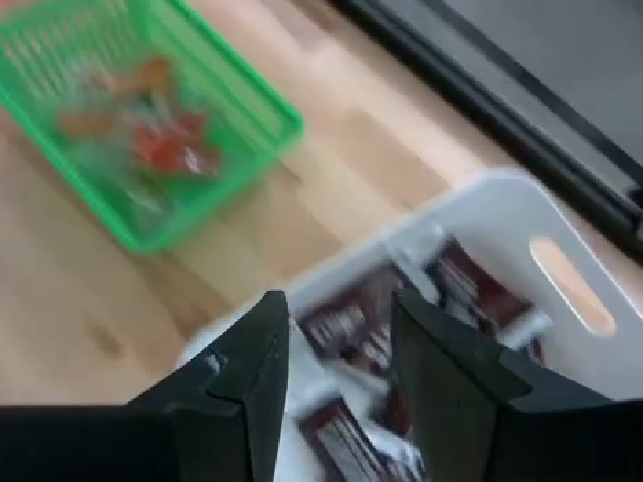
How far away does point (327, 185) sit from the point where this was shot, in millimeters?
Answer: About 294 mm.
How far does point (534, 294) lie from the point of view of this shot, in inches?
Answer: About 9.9 in.
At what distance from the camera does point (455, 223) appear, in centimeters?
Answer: About 26.0 cm.
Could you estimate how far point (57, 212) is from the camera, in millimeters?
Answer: About 255 mm.
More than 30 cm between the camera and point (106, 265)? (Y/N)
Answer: N.
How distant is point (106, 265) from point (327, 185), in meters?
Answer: About 0.142 m.
